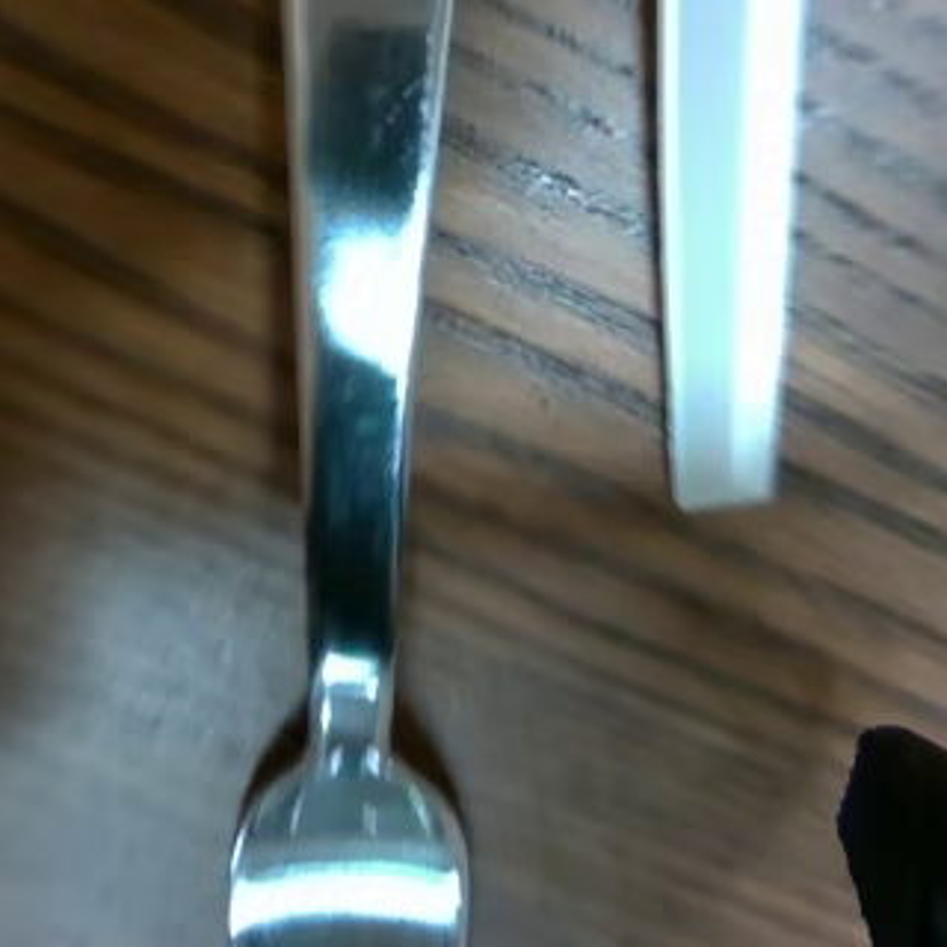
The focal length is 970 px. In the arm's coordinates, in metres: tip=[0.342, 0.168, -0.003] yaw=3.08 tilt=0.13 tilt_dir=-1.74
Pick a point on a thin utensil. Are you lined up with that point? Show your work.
Thin utensil: at (350, 874)
Going straight down, the gripper lands at: (372, 757)
Offset right in the image ~ -0.002 m
Offset up in the image ~ -0.012 m
Image right, in the arm's axes = (cos(yaw), sin(yaw)) = (cos(3.08), sin(3.08)) = (-0.998, 0.062)
Image up, in the arm's axes = (-sin(yaw), cos(yaw)) = (-0.062, -0.998)
Move = offset right * image right + offset up * image up = -0.002 * (-0.998, 0.062) + (-0.012) * (-0.062, -0.998) = (0.003, 0.012) m
Target = tip + move = (0.342, 0.168) + (0.003, 0.012) = (0.345, 0.180) m
Distance to move = sqrt(0.003**2 + 0.012**2) = 0.012 m
Lined up (within 0.02 m)? 0.012 < 0.02, so yes
